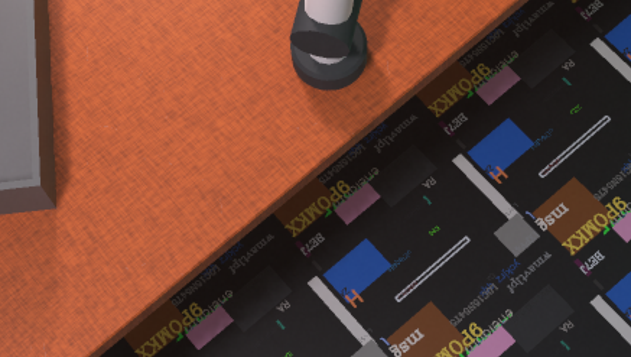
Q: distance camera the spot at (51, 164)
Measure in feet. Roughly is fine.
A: 4
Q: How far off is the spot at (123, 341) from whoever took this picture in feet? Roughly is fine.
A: 6
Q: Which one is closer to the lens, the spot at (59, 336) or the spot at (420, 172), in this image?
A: spot at (59, 336)
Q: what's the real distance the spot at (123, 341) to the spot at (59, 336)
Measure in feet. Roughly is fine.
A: 2
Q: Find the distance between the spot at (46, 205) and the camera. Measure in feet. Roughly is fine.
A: 4
